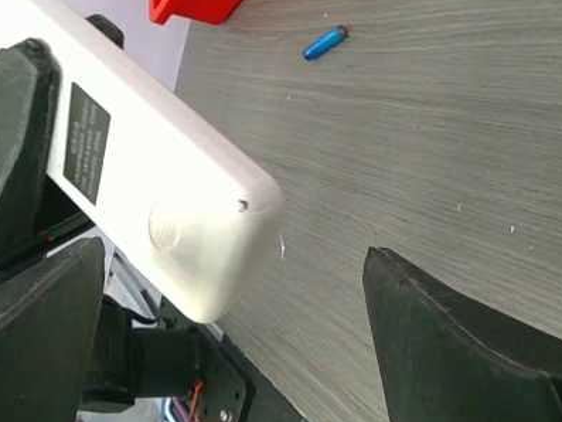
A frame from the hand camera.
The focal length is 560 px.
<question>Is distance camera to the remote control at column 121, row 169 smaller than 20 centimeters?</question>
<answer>yes</answer>
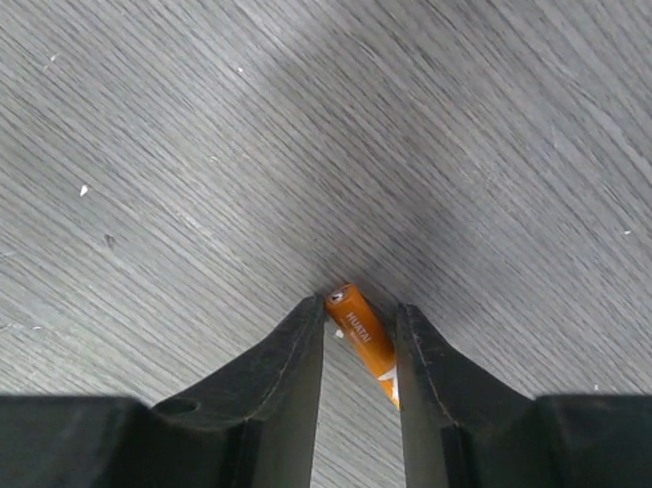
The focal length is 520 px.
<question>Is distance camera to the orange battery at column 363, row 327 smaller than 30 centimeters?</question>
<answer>yes</answer>
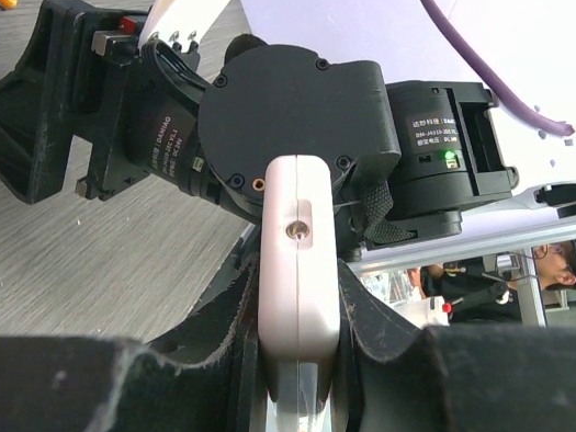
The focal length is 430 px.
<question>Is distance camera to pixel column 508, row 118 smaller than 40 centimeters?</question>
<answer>yes</answer>
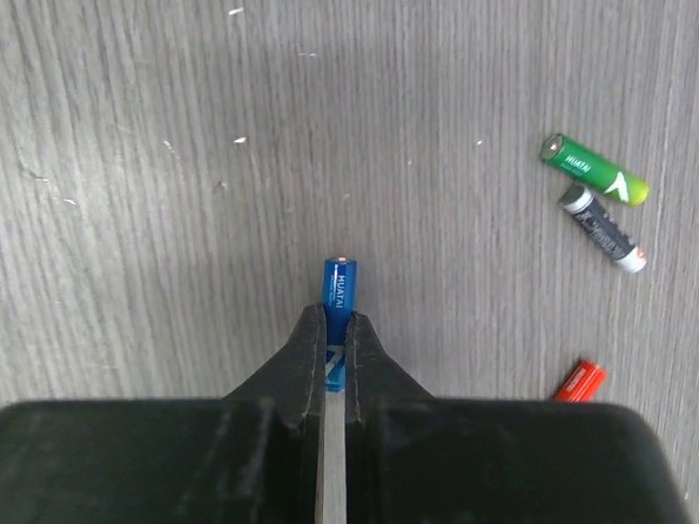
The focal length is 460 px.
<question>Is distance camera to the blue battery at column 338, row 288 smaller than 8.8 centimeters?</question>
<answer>no</answer>
